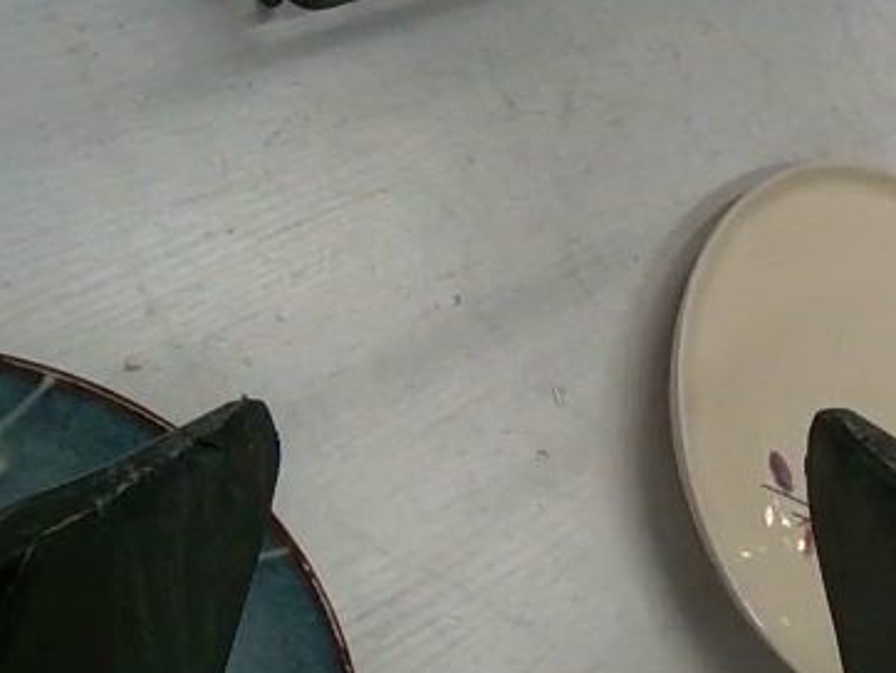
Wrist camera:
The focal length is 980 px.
In this image, the depth of the cream-pink floral plate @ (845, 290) is roughly 0.38 m.
Horizontally, the cream-pink floral plate is offset from the gripper to the right.
